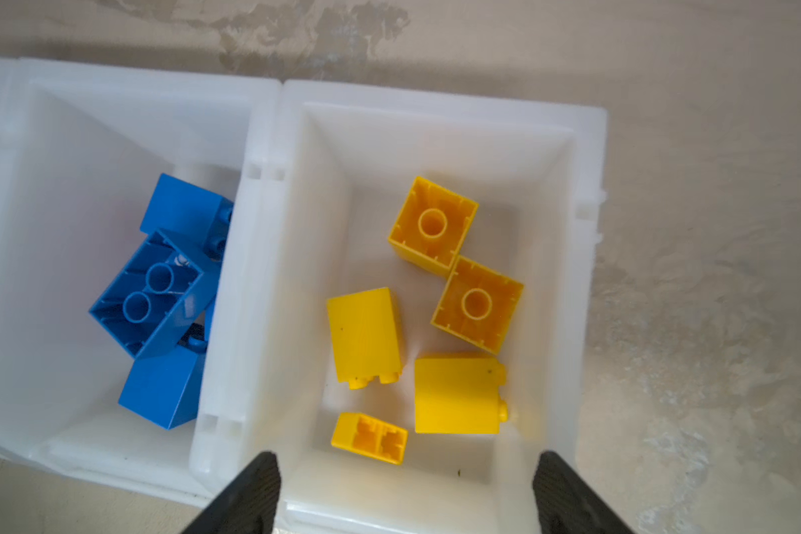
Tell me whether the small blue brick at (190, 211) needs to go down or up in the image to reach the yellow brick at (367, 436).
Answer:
Down
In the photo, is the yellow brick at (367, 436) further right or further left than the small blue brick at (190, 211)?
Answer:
Right
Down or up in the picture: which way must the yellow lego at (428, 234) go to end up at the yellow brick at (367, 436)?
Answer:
Down
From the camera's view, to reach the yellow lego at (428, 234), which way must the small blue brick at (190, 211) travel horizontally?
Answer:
Right
